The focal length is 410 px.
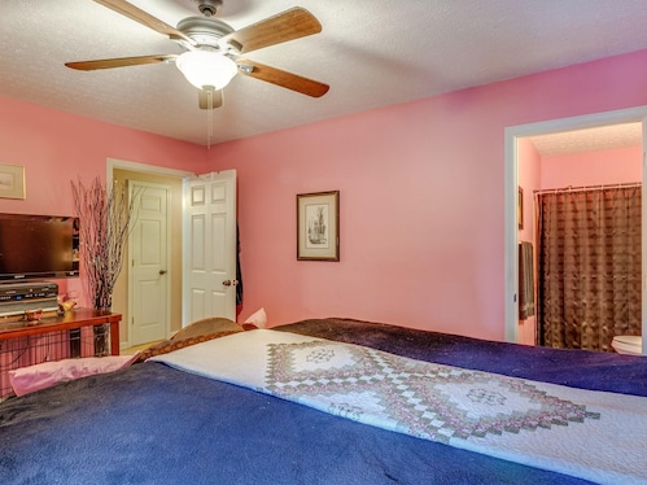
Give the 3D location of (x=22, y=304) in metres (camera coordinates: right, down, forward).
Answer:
(-2.04, 0.42, 2.89)

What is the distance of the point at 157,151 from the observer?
4092 millimetres

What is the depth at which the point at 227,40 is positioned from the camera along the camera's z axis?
1.69 metres

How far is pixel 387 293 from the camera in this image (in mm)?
3271

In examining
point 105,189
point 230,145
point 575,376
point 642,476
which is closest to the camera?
point 642,476

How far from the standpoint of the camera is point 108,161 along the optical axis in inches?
146

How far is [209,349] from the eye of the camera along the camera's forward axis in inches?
69.0

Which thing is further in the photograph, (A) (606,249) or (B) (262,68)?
(A) (606,249)

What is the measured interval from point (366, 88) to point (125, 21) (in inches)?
59.4

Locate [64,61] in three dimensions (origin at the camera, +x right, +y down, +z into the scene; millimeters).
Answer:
(-1512, -1058, 2485)

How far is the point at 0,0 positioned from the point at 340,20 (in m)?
1.50

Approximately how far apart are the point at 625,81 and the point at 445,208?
1.28 metres

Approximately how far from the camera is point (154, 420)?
114 cm

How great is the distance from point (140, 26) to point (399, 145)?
1.90 m

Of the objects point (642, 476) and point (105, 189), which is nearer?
point (642, 476)

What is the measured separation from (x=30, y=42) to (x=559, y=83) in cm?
303

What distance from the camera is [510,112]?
2.69m

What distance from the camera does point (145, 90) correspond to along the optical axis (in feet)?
9.51

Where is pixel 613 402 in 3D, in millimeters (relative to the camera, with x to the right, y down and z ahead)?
(860, 474, 1172)

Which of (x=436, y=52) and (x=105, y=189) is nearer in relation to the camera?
(x=436, y=52)

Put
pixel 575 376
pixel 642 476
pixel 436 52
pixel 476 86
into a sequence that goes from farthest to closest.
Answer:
pixel 476 86, pixel 436 52, pixel 575 376, pixel 642 476

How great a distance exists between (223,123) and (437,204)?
205 cm

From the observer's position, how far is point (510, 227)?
2.68 metres
